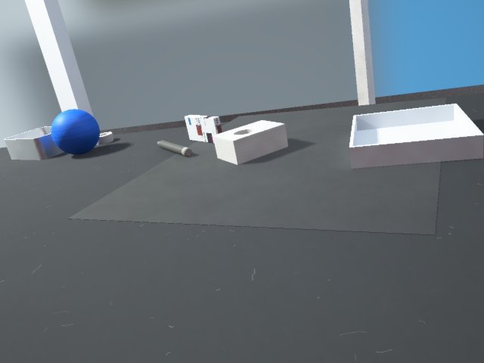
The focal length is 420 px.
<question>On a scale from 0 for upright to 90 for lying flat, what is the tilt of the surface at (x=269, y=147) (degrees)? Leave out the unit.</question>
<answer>0</answer>
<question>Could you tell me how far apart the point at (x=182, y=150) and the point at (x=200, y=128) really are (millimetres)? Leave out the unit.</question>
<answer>62</answer>
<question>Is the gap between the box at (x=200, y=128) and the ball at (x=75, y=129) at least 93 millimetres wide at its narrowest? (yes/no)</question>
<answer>yes</answer>
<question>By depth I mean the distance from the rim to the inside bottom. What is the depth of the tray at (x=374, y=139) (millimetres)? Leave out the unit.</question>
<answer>17</answer>
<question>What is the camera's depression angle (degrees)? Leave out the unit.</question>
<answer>20</answer>
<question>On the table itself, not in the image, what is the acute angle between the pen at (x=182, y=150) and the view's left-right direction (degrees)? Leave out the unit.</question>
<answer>57</answer>
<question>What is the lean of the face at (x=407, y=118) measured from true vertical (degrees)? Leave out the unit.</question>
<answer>0</answer>
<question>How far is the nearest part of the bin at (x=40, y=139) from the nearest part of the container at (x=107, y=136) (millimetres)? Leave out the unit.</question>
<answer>30</answer>
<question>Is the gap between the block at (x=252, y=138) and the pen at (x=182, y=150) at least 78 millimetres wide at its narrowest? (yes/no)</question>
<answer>no</answer>
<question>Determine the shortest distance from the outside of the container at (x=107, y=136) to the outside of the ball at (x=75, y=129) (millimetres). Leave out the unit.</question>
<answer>14</answer>
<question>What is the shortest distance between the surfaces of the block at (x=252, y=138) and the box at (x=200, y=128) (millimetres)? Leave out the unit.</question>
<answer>54</answer>
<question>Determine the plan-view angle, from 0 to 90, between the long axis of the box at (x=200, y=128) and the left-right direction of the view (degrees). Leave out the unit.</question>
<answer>50</answer>
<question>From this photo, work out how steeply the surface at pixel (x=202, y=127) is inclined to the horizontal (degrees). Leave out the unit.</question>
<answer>90</answer>
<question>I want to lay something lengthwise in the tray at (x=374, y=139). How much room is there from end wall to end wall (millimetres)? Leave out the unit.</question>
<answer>110</answer>
